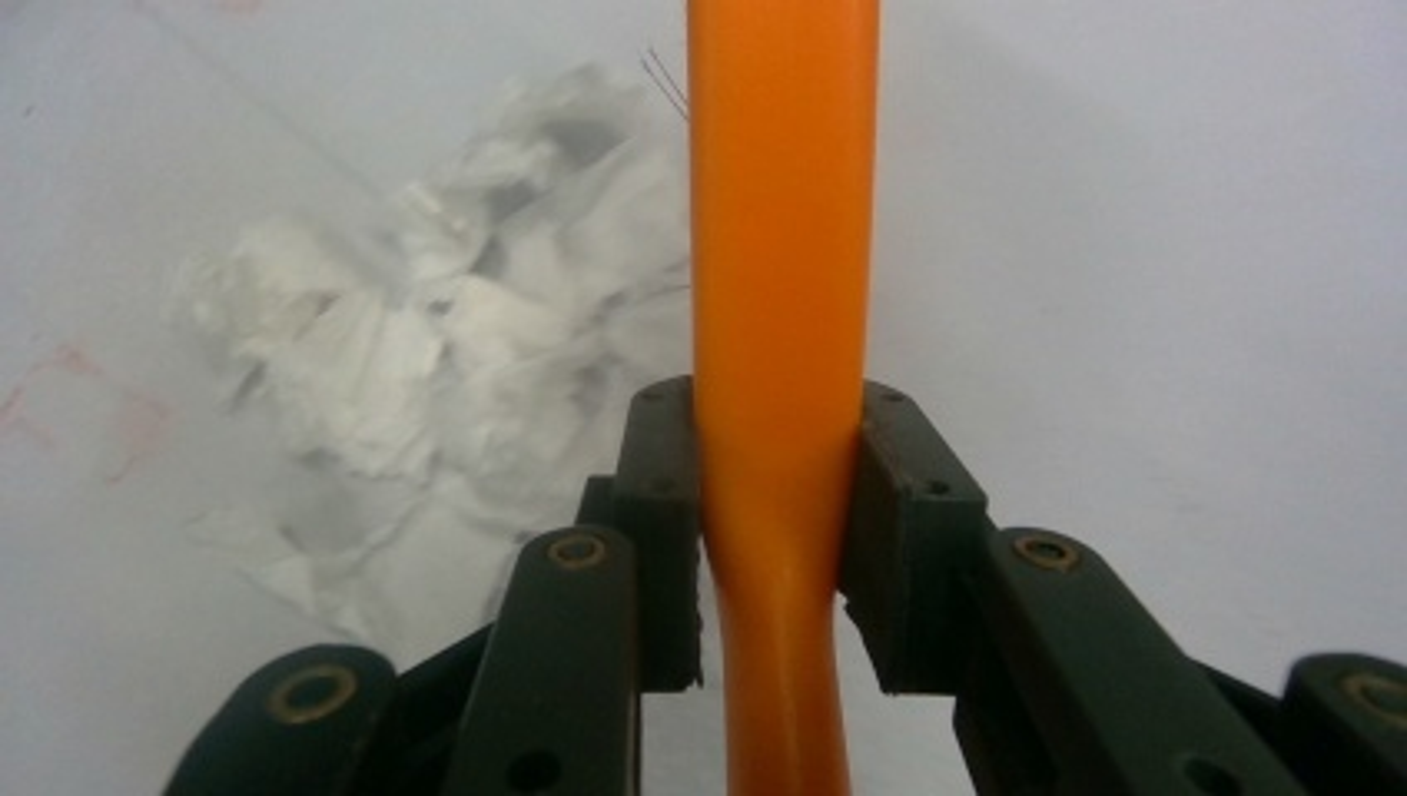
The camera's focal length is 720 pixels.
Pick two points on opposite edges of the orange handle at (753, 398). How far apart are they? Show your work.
True size ≈ 2.0 cm
Edges: (698, 398), (857, 398)
Size in the image = 857 − 698 = 159 px
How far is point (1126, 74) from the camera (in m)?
0.22
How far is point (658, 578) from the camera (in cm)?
7.8
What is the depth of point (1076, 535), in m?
0.19
